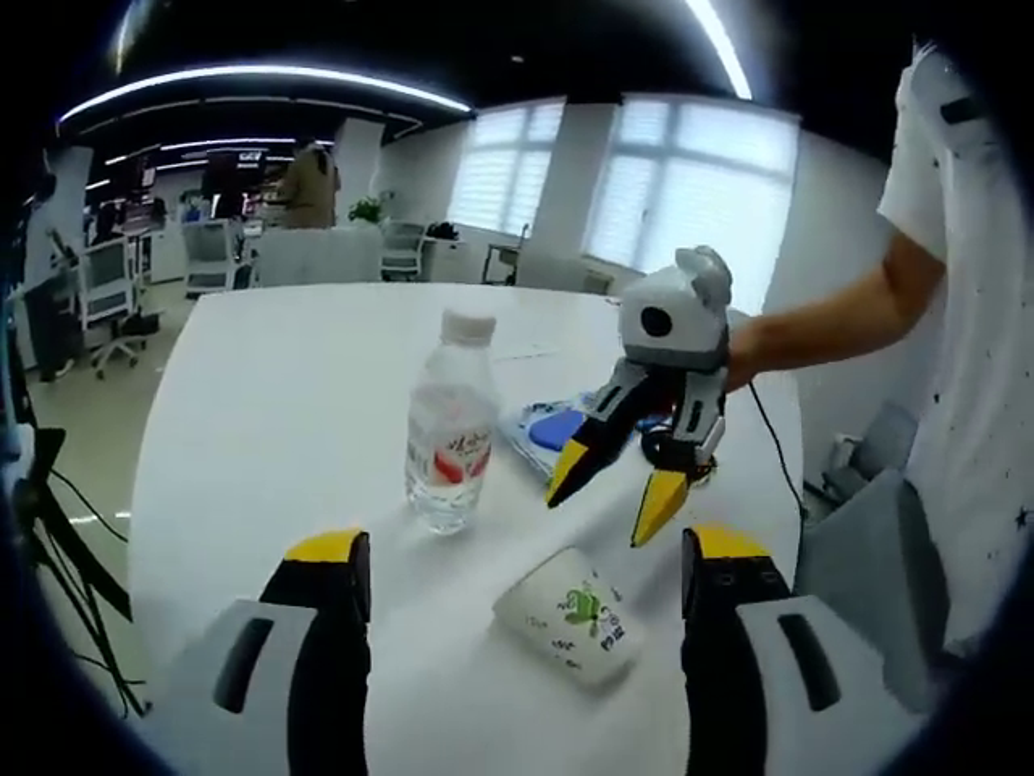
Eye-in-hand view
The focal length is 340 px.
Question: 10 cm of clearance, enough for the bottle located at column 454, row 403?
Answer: Yes.

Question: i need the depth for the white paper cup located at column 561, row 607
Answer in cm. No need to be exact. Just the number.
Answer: 16

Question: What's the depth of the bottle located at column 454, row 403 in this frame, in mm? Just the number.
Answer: 203

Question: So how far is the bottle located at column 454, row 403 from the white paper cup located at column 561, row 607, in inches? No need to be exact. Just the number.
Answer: 5

